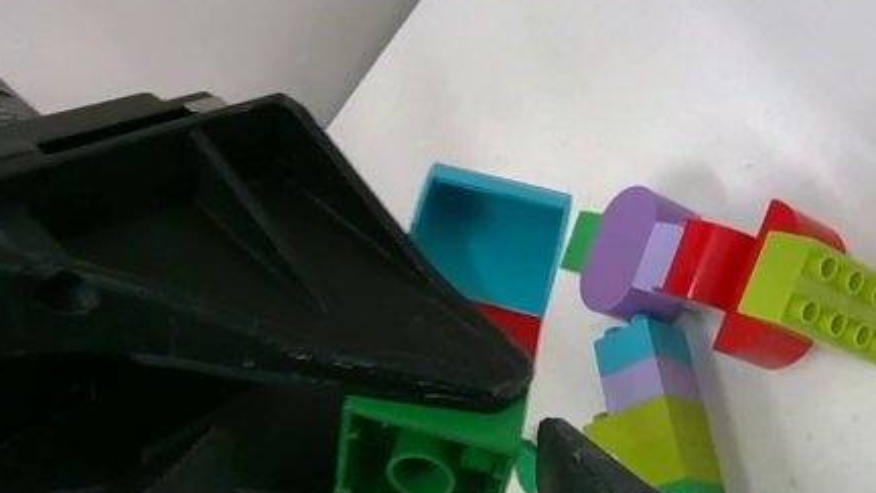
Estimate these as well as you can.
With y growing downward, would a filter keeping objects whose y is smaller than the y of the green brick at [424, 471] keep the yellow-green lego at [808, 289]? yes
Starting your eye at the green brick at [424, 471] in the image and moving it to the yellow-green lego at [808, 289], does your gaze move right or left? right
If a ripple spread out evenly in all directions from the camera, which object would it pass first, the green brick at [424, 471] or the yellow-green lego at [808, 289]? the green brick
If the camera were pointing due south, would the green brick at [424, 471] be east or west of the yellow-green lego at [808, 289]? east
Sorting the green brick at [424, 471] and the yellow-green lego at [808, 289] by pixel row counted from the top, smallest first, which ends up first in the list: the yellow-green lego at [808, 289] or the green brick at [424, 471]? the yellow-green lego
